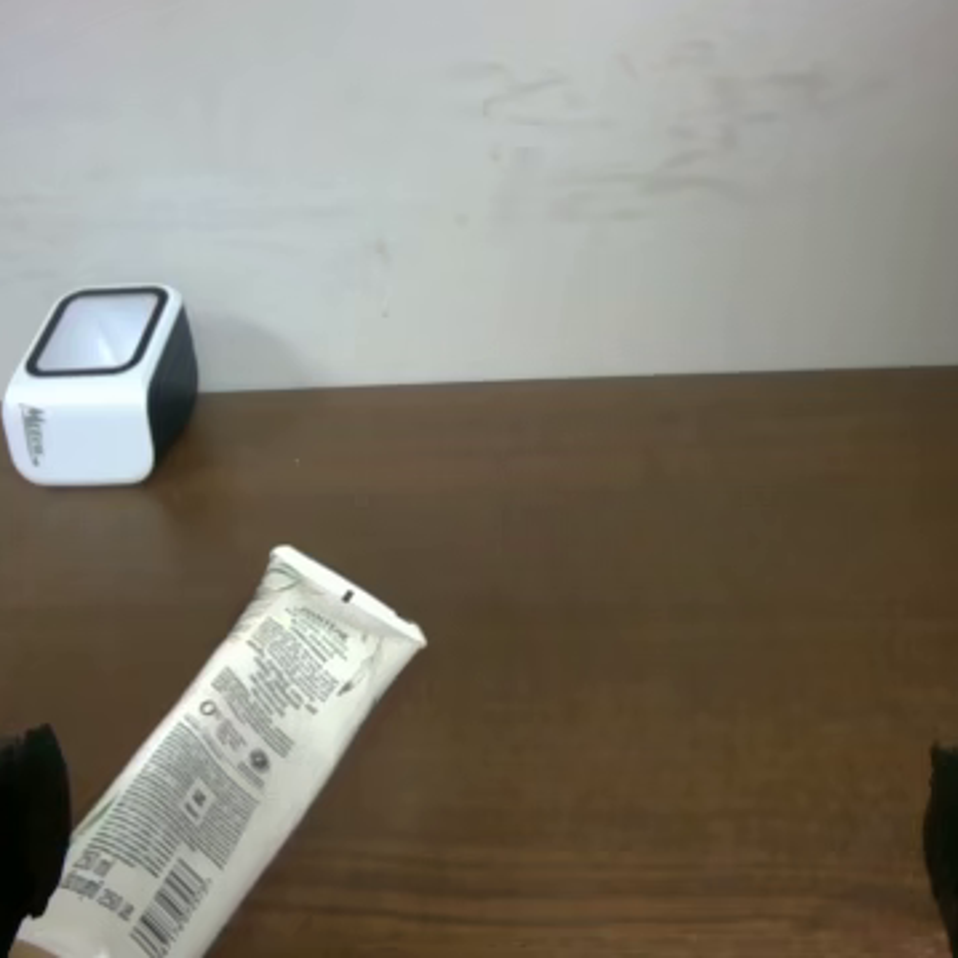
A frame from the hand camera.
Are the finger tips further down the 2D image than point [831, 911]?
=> No
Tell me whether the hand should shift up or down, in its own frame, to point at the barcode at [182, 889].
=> Down
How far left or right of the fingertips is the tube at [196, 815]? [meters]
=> 0.084 meters left
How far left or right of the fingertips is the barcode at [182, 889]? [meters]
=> 0.083 meters left
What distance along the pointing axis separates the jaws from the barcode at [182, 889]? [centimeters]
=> Around 10.1 centimeters
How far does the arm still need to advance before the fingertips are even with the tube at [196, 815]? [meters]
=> Around 0.120 meters
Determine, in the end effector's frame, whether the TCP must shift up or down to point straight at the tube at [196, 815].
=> Down
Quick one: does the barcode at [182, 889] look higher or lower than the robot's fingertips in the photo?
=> Lower
